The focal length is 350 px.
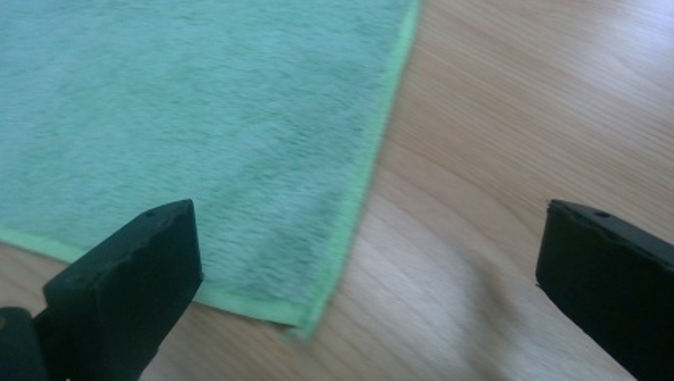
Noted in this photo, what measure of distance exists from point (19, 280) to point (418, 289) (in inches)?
5.41

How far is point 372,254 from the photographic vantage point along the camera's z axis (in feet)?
0.39

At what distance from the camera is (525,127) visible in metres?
0.14

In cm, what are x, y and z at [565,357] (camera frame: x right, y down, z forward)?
(6.9, 5.1, 10.3)

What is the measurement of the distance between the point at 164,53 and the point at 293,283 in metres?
0.13

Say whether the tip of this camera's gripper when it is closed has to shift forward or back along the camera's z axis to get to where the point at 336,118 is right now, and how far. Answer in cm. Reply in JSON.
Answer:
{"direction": "forward", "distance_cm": 3.3}

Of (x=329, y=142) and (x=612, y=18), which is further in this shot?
(x=612, y=18)

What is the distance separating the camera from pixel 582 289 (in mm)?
74

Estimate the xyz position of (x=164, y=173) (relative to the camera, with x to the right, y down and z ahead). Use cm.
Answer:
(-6.8, -0.6, 13.6)

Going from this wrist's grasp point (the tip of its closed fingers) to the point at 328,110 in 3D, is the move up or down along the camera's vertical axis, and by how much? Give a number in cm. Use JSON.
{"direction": "up", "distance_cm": 4.1}

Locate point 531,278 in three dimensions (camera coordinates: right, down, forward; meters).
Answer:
(0.065, 0.029, 0.114)

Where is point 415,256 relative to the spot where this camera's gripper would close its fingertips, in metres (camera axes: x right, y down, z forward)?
(0.018, 0.016, 0.006)

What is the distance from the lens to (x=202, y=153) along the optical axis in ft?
0.46

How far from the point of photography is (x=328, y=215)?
12.6 cm

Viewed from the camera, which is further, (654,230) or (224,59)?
(224,59)

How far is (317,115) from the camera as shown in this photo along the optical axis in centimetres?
14.7

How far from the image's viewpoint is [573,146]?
136mm

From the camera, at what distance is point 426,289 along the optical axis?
0.372 feet

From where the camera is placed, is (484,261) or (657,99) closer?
(484,261)

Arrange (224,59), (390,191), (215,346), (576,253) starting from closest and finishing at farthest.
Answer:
1. (576,253)
2. (215,346)
3. (390,191)
4. (224,59)

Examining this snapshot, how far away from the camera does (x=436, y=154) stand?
136mm

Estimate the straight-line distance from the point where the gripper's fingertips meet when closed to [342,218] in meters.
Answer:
0.01

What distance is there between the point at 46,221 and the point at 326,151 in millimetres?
109

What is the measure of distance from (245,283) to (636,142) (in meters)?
0.16

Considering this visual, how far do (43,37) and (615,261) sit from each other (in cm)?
24.8

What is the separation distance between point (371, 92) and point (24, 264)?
5.77 inches

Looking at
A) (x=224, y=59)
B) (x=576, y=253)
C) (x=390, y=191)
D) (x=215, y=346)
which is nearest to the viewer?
(x=576, y=253)
